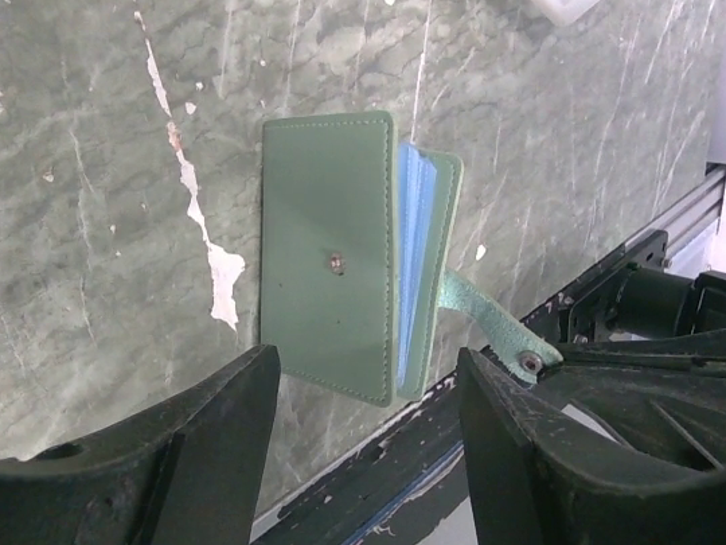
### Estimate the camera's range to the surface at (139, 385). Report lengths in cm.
Roughly 21.0 cm

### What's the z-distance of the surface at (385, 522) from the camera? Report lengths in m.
Roughly 0.327 m

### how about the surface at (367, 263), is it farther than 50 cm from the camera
No

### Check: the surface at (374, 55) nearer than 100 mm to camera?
No

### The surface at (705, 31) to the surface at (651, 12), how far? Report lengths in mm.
Roughly 133 mm

